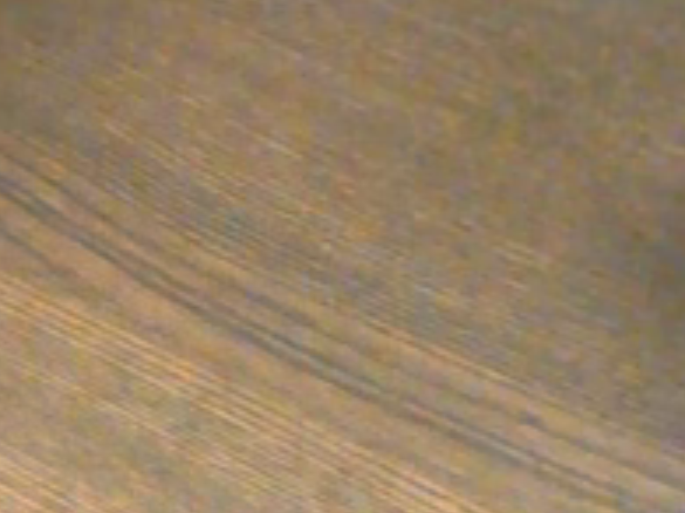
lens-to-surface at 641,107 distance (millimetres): 366
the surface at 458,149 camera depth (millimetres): 360
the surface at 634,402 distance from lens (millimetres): 339
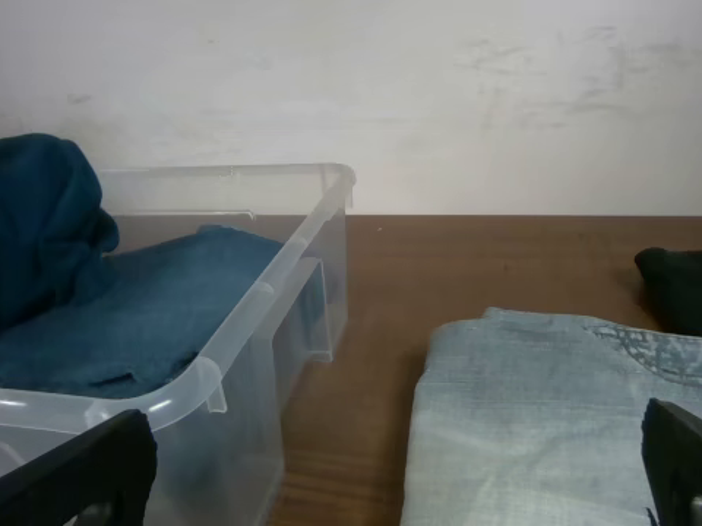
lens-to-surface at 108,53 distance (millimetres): 623
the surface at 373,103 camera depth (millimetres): 575
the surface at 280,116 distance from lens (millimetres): 610
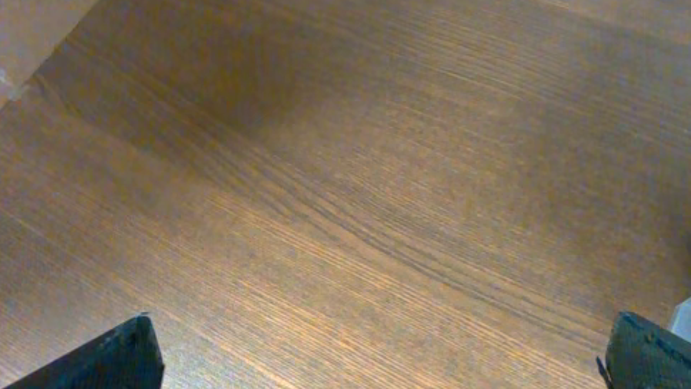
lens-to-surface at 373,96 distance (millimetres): 395
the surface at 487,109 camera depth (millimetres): 371
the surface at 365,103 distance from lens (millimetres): 394
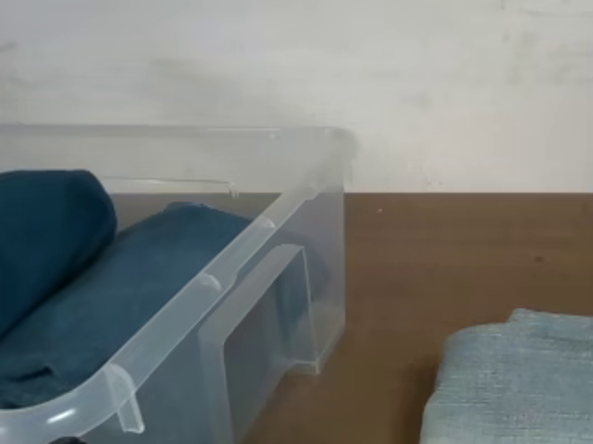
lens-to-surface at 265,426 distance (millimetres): 352
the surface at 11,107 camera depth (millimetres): 732
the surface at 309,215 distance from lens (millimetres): 321
